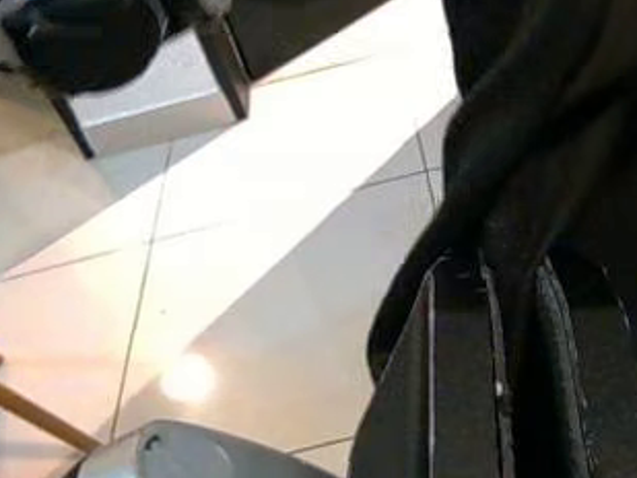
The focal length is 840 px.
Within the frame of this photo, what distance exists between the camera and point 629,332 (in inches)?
3.22

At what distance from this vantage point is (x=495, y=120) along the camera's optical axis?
10.2 cm

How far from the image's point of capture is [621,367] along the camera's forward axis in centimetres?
7.8

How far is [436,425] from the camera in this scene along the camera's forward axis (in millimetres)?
73

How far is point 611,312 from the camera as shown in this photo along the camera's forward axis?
3.31 inches

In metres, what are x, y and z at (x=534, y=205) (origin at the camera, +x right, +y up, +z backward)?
(0.027, 0.004, -0.100)

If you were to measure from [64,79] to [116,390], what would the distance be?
3.359 ft

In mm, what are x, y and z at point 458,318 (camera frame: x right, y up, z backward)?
(14, -8, -82)

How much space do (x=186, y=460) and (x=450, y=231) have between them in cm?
37.7

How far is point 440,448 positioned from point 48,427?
4.098ft

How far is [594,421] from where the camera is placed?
0.074 metres

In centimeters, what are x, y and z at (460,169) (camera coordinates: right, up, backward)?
(1.8, 0.9, -10.2)

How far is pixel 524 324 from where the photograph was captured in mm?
91

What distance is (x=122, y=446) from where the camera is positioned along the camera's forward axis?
45.5cm

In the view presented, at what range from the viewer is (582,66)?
0.110 meters
